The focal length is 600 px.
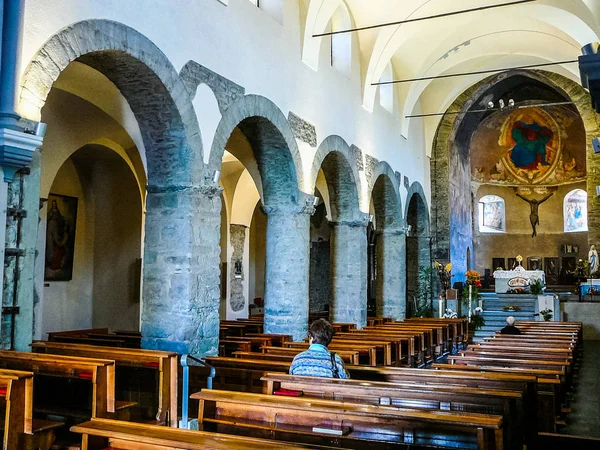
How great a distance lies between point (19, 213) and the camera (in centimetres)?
565

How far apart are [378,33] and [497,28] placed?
4597mm

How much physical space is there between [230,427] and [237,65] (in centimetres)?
672

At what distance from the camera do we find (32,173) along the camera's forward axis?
227 inches

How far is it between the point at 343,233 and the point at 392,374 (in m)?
8.83

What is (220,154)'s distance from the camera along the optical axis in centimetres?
897

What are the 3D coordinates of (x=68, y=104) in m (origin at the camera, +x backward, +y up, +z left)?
(-10.52, 2.11, 4.05)

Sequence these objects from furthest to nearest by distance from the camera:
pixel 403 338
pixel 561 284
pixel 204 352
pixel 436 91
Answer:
pixel 561 284, pixel 436 91, pixel 403 338, pixel 204 352

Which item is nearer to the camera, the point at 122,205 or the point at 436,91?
the point at 122,205

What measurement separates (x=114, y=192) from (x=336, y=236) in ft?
17.7

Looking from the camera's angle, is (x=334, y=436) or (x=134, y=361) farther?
(x=134, y=361)

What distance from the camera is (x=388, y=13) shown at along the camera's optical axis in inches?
557

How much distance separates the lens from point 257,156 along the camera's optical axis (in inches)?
445

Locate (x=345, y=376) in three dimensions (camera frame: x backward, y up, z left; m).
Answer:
(-5.18, -1.30, -0.39)

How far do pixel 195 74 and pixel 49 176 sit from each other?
3799mm

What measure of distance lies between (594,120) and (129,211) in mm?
16045

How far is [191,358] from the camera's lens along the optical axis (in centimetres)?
508

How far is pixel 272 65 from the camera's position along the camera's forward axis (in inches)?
420

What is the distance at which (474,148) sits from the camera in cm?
2958

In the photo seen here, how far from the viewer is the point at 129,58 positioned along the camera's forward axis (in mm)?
7230

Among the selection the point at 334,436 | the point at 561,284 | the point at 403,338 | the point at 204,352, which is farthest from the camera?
the point at 561,284

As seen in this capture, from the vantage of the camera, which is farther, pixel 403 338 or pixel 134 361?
pixel 403 338

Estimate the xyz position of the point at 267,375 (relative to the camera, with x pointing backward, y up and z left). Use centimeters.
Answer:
(-506, -127, 27)
